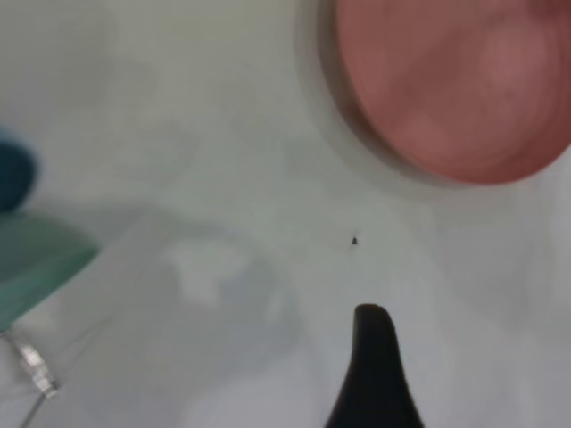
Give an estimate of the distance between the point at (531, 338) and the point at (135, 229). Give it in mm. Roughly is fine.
About 281mm.

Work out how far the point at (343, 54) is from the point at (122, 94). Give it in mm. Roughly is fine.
About 135mm.

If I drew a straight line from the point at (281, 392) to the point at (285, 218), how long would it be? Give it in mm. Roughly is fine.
About 105mm.

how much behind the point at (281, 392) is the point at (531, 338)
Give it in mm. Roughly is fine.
About 63mm.

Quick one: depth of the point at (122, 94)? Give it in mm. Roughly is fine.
About 309mm.

